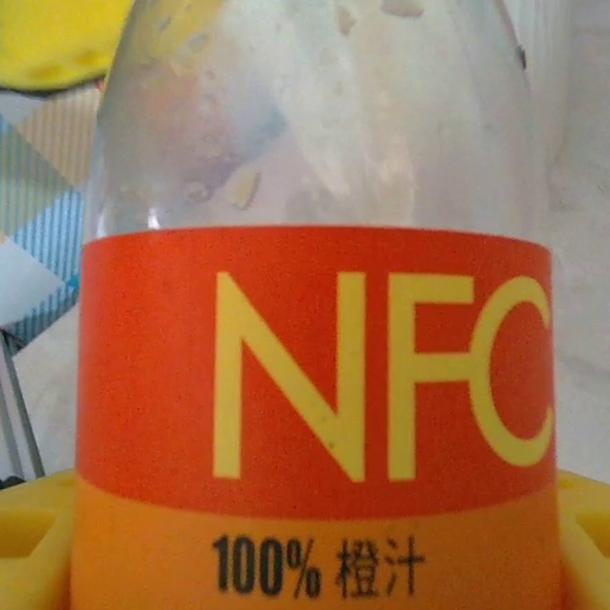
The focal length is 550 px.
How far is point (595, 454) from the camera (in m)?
0.315
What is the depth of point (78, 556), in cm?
6.0
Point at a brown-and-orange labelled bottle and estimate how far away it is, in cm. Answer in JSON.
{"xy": [316, 426], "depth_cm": 4.9}
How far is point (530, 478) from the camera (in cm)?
5.5
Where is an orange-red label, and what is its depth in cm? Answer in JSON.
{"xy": [294, 388], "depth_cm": 4.9}
